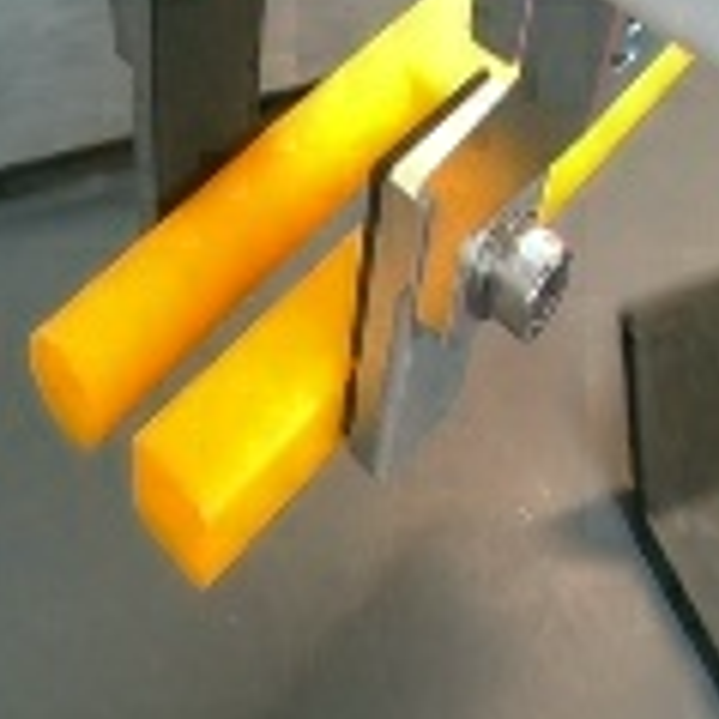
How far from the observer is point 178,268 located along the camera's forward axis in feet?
0.467

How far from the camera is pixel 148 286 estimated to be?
0.455 feet

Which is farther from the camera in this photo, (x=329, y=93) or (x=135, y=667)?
(x=135, y=667)

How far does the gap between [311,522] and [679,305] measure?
0.322 ft

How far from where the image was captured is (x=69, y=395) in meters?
0.133

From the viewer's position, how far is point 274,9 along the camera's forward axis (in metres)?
0.316

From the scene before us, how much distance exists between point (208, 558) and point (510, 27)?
0.207 ft

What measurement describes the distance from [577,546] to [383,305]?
0.141 meters

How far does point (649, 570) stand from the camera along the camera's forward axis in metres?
0.247

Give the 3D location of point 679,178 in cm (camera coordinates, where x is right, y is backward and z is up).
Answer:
(10.3, -33.2, 4.3)

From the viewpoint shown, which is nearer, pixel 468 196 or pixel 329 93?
pixel 468 196

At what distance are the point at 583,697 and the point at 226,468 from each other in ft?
0.425

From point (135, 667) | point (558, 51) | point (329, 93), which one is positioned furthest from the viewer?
point (135, 667)

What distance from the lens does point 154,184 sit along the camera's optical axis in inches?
5.79

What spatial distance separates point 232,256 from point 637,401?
0.129 m

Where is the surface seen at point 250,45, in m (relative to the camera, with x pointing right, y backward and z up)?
(-0.018, -0.153, 0.037)

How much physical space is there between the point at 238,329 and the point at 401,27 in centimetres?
10.4

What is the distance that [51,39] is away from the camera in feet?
0.950

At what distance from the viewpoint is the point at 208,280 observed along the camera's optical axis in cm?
14.5

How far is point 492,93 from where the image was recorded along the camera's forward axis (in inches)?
4.69

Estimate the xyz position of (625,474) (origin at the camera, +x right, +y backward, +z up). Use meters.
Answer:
(0.070, -0.263, -0.024)

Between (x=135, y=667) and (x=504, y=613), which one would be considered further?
(x=504, y=613)

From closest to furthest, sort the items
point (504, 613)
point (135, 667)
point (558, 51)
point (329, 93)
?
point (558, 51), point (329, 93), point (135, 667), point (504, 613)
